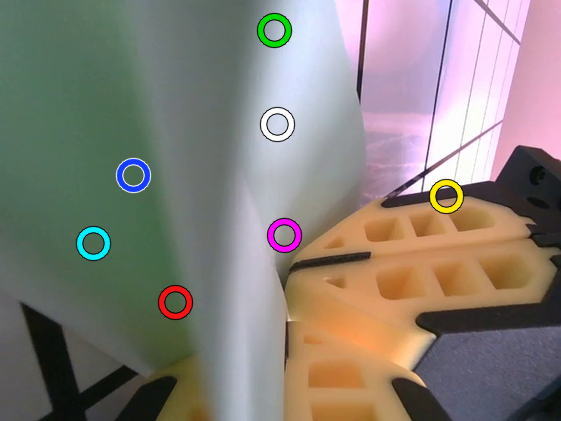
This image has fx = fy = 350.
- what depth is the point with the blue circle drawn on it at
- The range from the camera to the point with the blue circle drawn on it is 5.4 cm.
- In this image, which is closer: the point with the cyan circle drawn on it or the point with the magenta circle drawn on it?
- Measured from the camera, the closer of the point with the cyan circle drawn on it and the point with the magenta circle drawn on it is the point with the cyan circle drawn on it.
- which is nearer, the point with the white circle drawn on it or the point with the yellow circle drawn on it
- Of the point with the white circle drawn on it and the point with the yellow circle drawn on it, the one in front from the camera's view is the point with the white circle drawn on it.
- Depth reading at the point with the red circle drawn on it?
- As far as I can tell, the point with the red circle drawn on it is 6.5 cm from the camera.
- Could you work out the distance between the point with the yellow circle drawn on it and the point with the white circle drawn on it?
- The actual distance between the point with the yellow circle drawn on it and the point with the white circle drawn on it is close to 5.9 cm.
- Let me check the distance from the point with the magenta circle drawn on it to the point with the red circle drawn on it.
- The segment joining the point with the magenta circle drawn on it and the point with the red circle drawn on it has a length of 3.9 cm.
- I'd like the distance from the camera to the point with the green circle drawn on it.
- The point with the green circle drawn on it has a depth from the camera of 7.5 cm.
